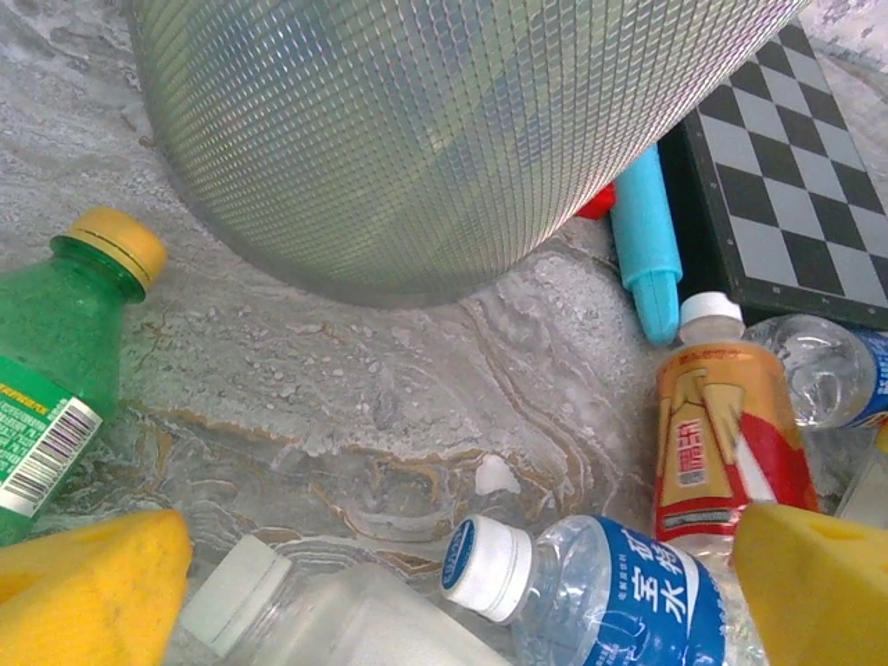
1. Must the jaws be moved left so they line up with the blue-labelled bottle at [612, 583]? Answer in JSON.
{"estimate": false}
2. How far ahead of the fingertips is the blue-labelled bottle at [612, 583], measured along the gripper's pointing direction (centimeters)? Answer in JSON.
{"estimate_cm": 5.4}
